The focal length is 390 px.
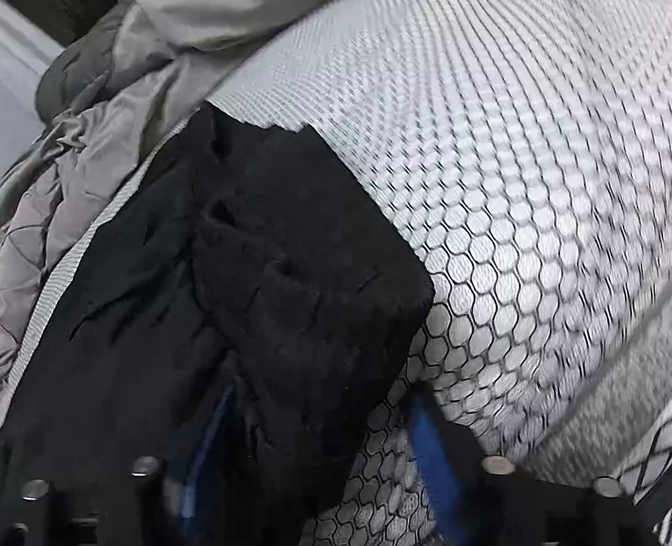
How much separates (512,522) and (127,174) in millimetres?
650

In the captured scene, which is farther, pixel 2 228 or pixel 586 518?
pixel 2 228

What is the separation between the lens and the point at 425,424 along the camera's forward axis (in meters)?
0.10

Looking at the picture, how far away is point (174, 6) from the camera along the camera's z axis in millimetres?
437

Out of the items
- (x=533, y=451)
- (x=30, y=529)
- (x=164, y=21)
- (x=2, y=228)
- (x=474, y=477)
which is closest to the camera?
(x=30, y=529)

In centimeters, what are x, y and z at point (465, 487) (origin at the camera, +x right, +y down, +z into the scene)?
(2.8, 4.4, 6.9)

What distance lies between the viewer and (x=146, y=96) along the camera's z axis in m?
0.51

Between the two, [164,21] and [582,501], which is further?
[164,21]

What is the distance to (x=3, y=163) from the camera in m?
1.57

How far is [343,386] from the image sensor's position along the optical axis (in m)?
0.11

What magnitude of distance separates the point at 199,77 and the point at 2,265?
0.58 metres

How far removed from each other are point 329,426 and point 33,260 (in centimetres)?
80.1

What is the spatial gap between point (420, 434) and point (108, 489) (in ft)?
0.26

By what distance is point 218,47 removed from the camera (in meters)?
0.48

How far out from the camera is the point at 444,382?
0.12 meters

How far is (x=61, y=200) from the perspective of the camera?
2.097ft

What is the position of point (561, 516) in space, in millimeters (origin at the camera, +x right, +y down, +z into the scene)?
(47, 48, 58)

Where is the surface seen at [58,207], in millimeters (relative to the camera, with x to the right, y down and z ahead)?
(-541, -135, 620)

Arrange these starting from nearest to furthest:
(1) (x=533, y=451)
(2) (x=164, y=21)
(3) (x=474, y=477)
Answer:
(3) (x=474, y=477) → (1) (x=533, y=451) → (2) (x=164, y=21)

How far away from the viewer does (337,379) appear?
10.7 cm

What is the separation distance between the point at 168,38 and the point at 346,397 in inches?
23.37

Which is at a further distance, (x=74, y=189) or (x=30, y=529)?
(x=74, y=189)

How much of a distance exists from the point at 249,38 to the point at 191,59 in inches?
3.86
